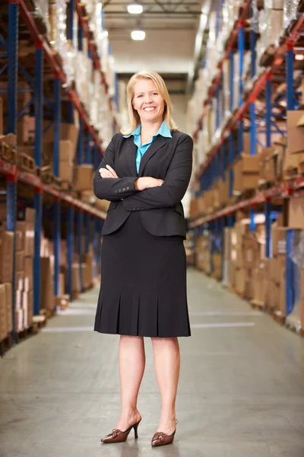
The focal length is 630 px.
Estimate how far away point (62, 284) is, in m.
9.234
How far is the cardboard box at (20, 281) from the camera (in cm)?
609.6
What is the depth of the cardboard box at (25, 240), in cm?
645.3
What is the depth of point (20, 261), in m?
6.113
